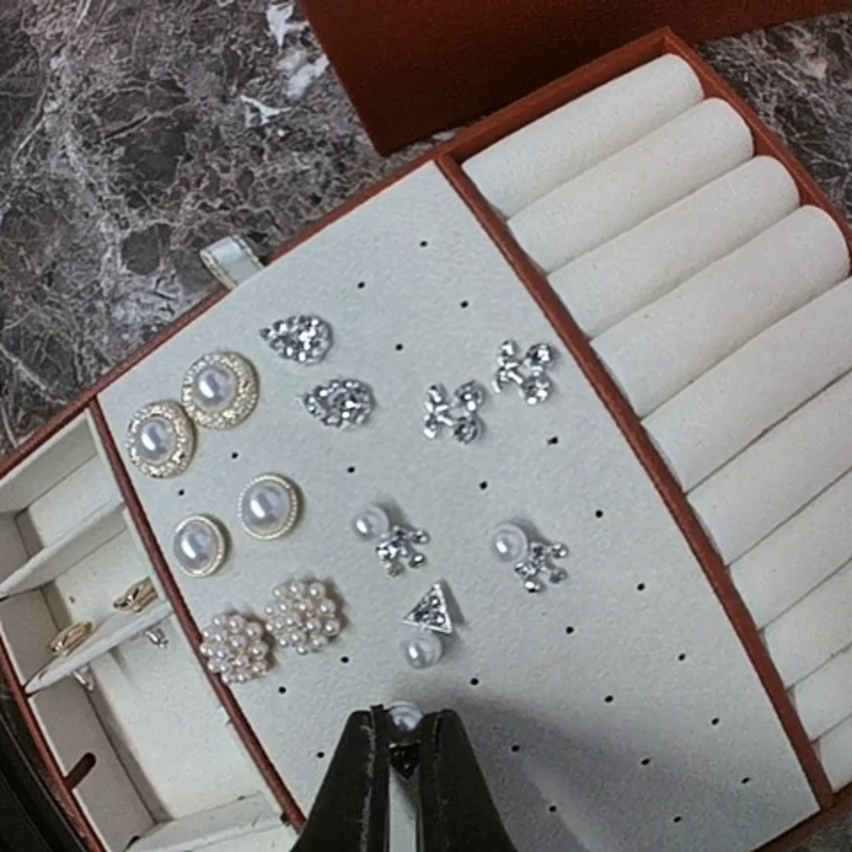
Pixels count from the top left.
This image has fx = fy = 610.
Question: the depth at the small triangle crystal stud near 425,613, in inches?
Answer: Its depth is about 3.9 inches.

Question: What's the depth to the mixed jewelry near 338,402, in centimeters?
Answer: Its depth is about 10.8 centimeters.

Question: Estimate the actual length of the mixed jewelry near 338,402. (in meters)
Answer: 0.013 meters or so.

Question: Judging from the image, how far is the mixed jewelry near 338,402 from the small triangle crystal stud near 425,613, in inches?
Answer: The distance is about 1.6 inches.

